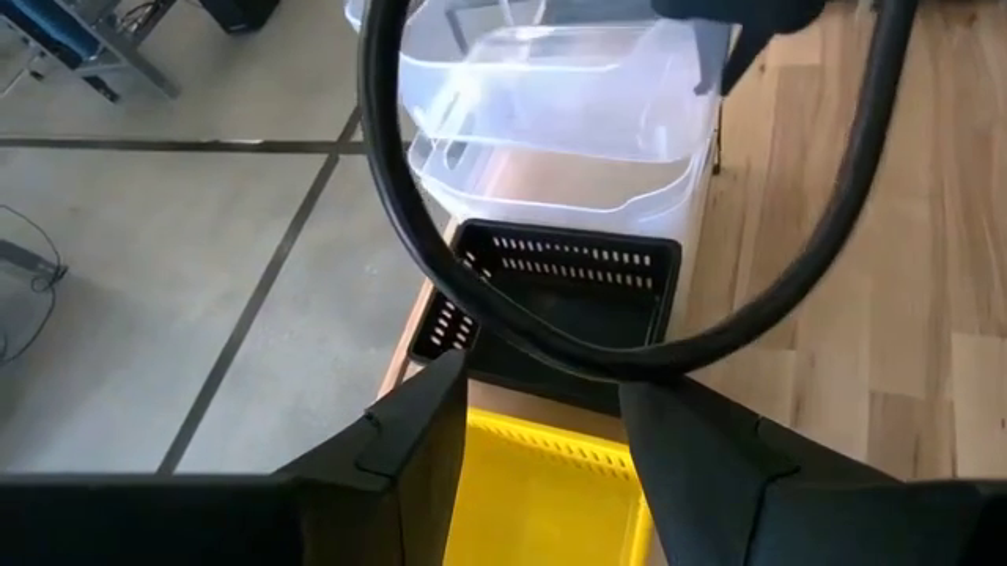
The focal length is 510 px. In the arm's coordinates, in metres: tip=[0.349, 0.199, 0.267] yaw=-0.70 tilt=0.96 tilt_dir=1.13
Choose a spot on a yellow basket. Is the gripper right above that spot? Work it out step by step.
Yellow basket: at (551, 505)
Spot straight below the gripper: (554, 376)
Error right in the picture ≈ -0.074 m
Error up in the picture ≈ 0.018 m, ignoring height (the point only appears below the landing spot because of the viewpoint)
Picture right, in the arm's axes = (cos(yaw), sin(yaw)) = (cos(-0.70), sin(-0.70)) = (0.765, -0.644)
Picture up, in the arm's axes = (-sin(yaw), cos(yaw)) = (0.644, 0.765)
Move = error right × picture right + error up × picture up = -0.074 × (0.765, -0.644) + 0.018 × (0.644, 0.765) = (-0.045, 0.061) m
Target = tip + move = (0.349, 0.199) + (-0.045, 0.061) = (0.304, 0.260) m
Length of the move = √((-0.045)² + 0.061²) = 0.076 m
Lined up (within 0.02 m)? 0.076 ≥ 0.02, so no
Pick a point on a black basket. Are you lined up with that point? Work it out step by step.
Black basket: at (592, 280)
Spot straight below the gripper: (554, 376)
Error right in the picture ≈ -0.030 m, ignoring height (the point only appears right of the landing spot because of the viewpoint)
Error up in the picture ≈ 0.186 m
Picture right, in the arm's axes = (cos(yaw), sin(yaw)) = (cos(-0.70), sin(-0.70)) = (0.765, -0.644)
Picture up, in the arm's axes = (-sin(yaw), cos(yaw)) = (0.644, 0.765)
Move = error right × picture right + error up × picture up = -0.030 × (0.765, -0.644) + 0.186 × (0.644, 0.765) = (0.097, 0.162) m
Target = tip + move = (0.349, 0.199) + (0.097, 0.162) = (0.446, 0.361) m
Length of the move = √(0.097² + 0.162²) = 0.189 m
Lined up (within 0.02 m)? 0.189 ≥ 0.02, so no
